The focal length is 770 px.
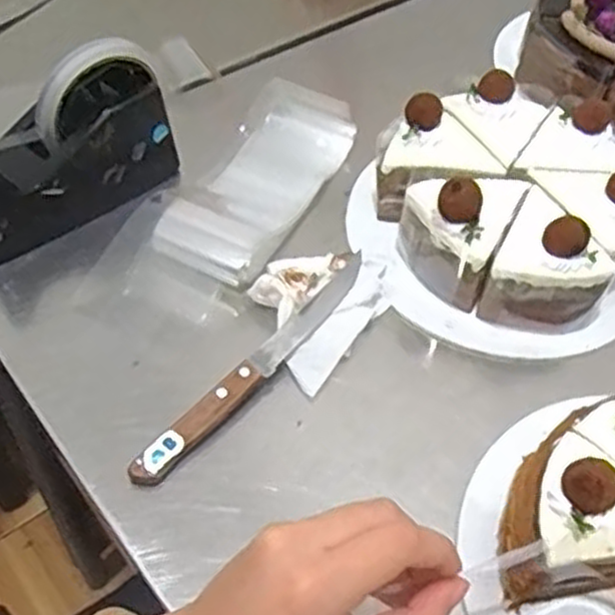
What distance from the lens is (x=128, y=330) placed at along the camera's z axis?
48.0cm

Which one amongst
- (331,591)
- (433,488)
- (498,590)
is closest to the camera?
(331,591)

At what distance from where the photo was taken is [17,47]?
2.181 feet

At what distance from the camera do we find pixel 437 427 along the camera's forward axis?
18.08 inches

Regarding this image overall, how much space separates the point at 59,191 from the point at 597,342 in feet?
1.174

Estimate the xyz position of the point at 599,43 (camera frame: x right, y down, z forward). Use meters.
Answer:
(0.221, -0.200, 0.590)

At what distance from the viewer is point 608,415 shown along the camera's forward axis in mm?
401

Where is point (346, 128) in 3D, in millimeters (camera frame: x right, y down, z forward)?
(28, -133, 575)

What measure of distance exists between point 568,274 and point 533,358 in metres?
0.060

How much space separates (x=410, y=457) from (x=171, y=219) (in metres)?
0.213

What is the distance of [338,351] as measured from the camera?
47.2cm

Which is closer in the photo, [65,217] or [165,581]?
[165,581]

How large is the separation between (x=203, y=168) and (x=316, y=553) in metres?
0.332

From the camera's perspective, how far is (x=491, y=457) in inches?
17.33

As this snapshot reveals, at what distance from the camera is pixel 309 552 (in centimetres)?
29.2

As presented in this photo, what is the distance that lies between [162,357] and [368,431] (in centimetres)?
13.2

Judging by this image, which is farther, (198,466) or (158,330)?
(158,330)

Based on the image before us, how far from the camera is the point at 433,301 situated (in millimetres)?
506

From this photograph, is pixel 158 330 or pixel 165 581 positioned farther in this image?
pixel 158 330

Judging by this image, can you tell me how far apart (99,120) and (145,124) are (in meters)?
0.038

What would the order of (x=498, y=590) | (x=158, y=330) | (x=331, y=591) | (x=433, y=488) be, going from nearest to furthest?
1. (x=331, y=591)
2. (x=498, y=590)
3. (x=433, y=488)
4. (x=158, y=330)

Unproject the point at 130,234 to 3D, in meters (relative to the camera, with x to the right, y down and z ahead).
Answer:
(-0.114, -0.047, 0.495)

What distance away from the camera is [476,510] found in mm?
422
